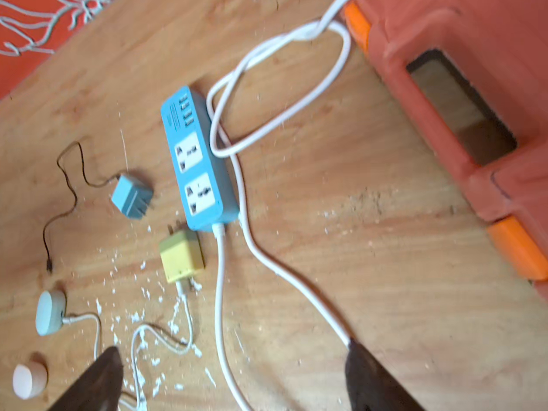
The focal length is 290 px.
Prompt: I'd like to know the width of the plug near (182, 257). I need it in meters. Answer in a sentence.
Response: The breadth of the plug near (182, 257) is about 0.050 meters.

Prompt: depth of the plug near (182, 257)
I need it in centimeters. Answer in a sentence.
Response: Along the camera's viewing axis, the plug near (182, 257) is 32.7 centimeters out.

